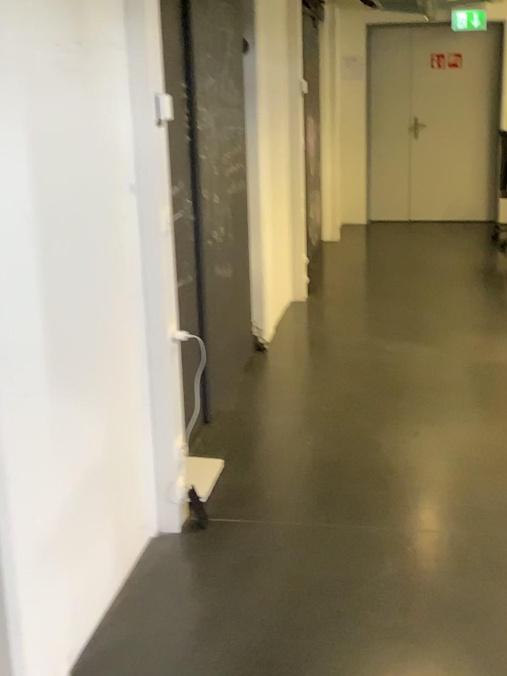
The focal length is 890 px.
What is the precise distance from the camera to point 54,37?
2.25 meters

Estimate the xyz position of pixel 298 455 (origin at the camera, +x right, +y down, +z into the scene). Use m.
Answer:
(0.19, 0.49, 3.79)

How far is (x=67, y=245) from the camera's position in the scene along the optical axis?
2.40 meters

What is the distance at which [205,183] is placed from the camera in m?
3.91

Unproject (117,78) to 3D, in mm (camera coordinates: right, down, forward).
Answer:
(-416, -794, 2713)

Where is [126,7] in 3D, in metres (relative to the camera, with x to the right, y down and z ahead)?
(-0.40, -1.02, 2.73)

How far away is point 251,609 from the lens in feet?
9.06

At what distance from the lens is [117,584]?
2.88 meters

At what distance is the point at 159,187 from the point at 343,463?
1.44 m

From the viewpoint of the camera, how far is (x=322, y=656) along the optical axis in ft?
8.32

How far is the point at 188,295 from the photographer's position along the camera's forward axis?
389 centimetres

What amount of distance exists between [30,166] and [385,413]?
2.49 meters

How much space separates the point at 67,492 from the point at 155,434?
58cm

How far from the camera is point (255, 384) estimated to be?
182 inches

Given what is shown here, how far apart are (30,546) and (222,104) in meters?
2.41

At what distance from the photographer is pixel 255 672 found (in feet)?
8.14
